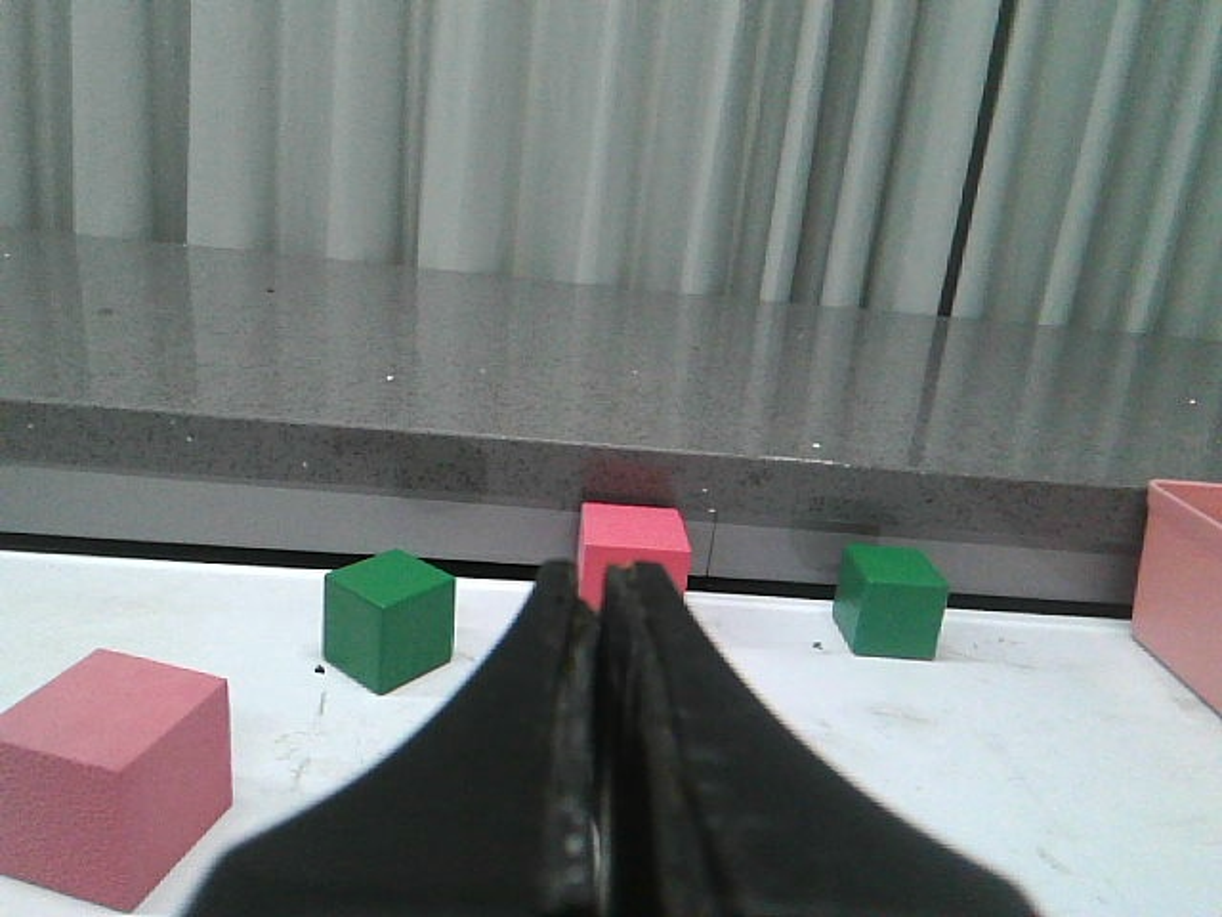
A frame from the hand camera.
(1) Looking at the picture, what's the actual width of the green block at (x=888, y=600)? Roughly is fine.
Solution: Around 6 centimeters across.
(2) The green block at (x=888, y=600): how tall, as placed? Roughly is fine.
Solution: It stands 5 centimeters high.
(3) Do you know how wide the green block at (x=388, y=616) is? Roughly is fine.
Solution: 6 centimeters
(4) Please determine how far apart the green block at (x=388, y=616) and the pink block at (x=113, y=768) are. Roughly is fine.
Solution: They're about 15 centimeters apart.
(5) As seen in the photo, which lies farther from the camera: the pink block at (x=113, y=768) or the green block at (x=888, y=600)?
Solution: My answer is the green block.
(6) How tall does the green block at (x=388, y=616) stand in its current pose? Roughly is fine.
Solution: It stands 5 centimeters high.
